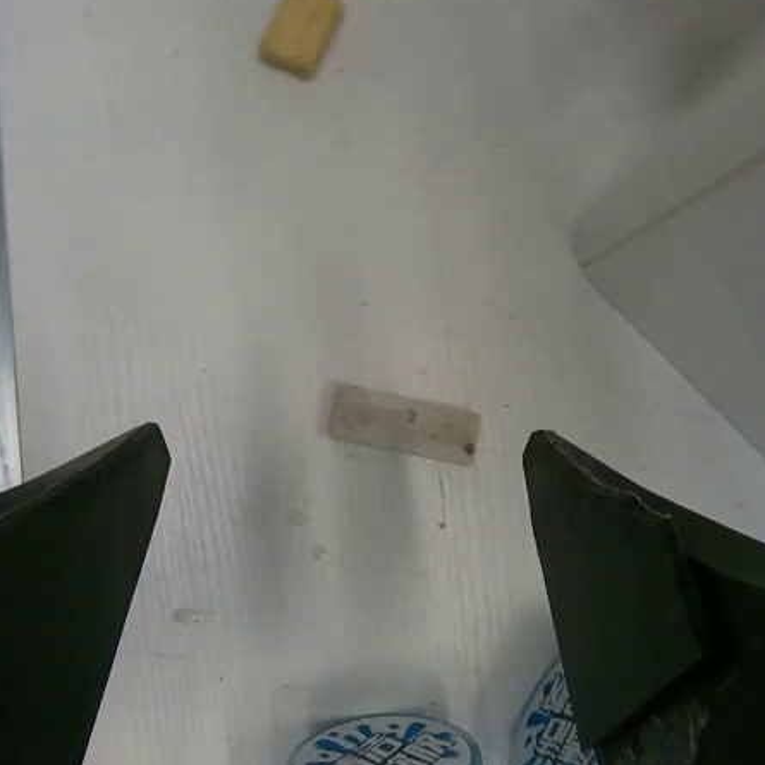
end effector approach distance the pale strip located at (403, 423)	6.6 centimetres.
the pale strip located at (403, 423) left-right relation to gripper	Right.
